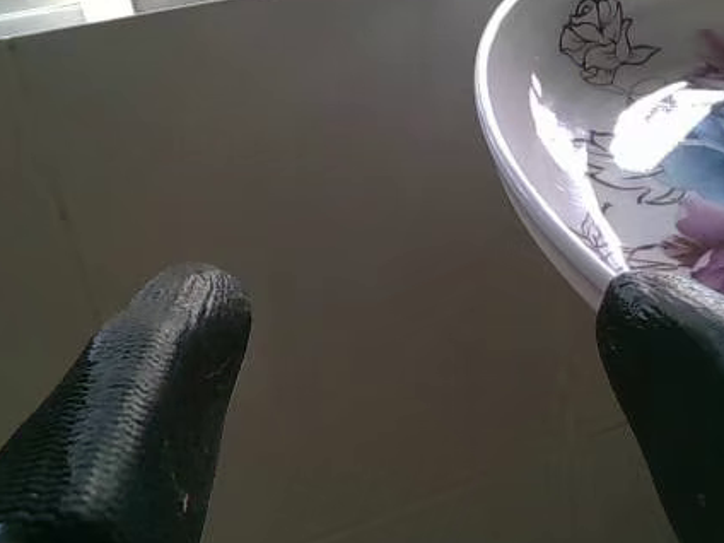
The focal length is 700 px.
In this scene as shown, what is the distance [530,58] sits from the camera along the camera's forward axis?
19.1 cm

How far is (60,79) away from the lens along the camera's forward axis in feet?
0.841

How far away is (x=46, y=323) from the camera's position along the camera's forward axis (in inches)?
11.03

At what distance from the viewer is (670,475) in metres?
0.082

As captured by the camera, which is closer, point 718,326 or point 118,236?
point 718,326

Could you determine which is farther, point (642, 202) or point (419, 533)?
point (419, 533)

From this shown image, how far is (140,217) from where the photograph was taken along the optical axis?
27.8cm

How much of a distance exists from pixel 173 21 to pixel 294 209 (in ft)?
0.291

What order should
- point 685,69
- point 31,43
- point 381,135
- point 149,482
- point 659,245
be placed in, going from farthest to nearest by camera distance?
point 381,135 > point 31,43 > point 685,69 > point 659,245 > point 149,482

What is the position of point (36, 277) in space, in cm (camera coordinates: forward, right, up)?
(27.4, -12.6, -0.2)

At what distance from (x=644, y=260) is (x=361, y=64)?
0.539 ft

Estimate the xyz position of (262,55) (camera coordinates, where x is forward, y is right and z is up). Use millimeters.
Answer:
(274, -40, 87)

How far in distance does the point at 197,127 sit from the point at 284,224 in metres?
0.054

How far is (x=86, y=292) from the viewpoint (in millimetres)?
281

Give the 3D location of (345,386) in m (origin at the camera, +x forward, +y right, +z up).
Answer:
(0.328, -0.007, -0.053)

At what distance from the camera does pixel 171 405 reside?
0.072 metres

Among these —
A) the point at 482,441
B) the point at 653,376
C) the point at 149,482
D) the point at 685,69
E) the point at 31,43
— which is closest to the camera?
the point at 149,482

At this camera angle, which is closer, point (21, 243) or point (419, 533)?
point (21, 243)

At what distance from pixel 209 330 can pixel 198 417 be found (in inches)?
0.42

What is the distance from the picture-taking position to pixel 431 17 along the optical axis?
0.945 ft

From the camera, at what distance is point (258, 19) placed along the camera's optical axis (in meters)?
0.269

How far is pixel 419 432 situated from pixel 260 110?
0.572 ft
